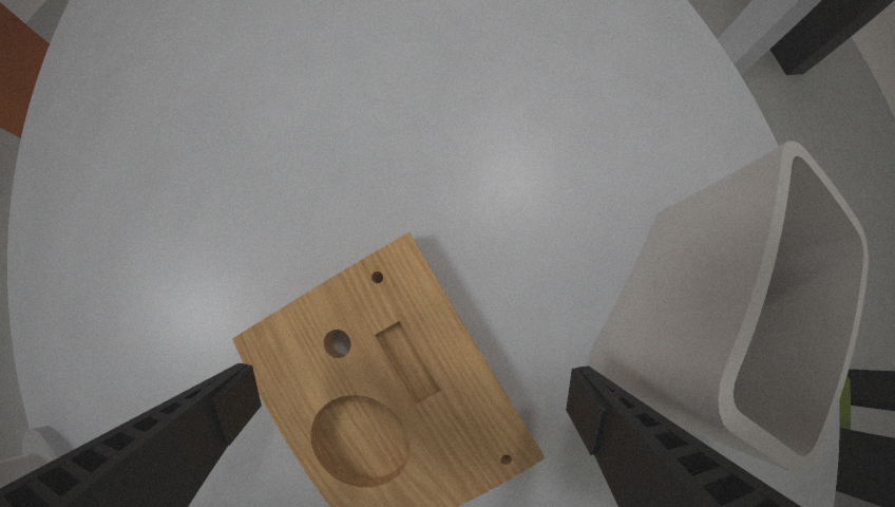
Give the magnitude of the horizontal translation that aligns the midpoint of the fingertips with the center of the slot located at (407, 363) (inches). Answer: 0.3
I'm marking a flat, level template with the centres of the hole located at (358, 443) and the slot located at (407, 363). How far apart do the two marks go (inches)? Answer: 1.6
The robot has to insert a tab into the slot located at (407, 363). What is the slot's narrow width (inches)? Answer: 0.4
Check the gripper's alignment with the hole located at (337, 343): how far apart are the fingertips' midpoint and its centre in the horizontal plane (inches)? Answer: 1.3
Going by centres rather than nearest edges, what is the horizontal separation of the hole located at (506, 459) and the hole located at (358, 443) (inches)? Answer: 2.3
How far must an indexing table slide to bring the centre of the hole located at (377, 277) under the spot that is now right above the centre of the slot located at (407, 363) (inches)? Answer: 1.4
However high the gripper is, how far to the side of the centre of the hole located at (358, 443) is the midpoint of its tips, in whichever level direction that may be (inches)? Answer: 1.4
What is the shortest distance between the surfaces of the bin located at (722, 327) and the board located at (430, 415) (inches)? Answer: 1.5
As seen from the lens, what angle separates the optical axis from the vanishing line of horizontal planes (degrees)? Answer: 81
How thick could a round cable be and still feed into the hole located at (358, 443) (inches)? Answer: 1.6
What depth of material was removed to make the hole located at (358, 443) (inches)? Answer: 0.4
